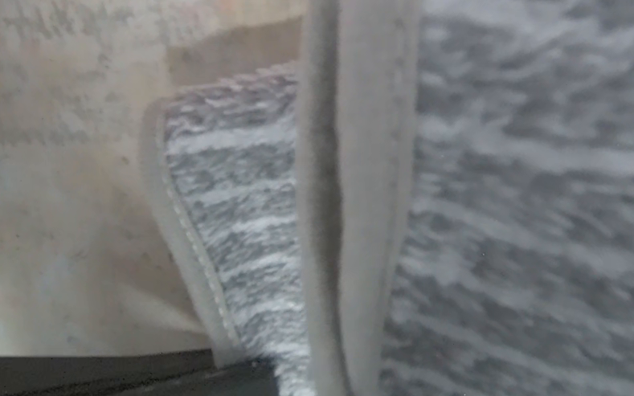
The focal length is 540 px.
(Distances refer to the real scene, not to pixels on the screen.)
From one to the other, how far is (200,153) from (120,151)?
1.59 inches

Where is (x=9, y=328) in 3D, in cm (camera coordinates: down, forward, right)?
(4.0, 21.0, -10.6)

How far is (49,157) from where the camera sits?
172 millimetres

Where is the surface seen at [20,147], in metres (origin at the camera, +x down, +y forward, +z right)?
(-0.016, 0.174, -0.089)

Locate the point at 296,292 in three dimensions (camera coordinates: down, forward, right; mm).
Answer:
(21, 142, -4)

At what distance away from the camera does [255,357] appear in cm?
14.7

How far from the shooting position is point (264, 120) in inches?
4.93

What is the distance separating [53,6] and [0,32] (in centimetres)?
2.1

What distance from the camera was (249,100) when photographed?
12.6 cm

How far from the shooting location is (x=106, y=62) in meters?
0.15

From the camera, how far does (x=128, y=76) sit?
0.492 ft

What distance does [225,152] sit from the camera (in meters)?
0.13

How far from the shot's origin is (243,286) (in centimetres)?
14.5

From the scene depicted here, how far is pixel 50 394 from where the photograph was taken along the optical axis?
0.418 feet

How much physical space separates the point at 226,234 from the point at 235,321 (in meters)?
0.02
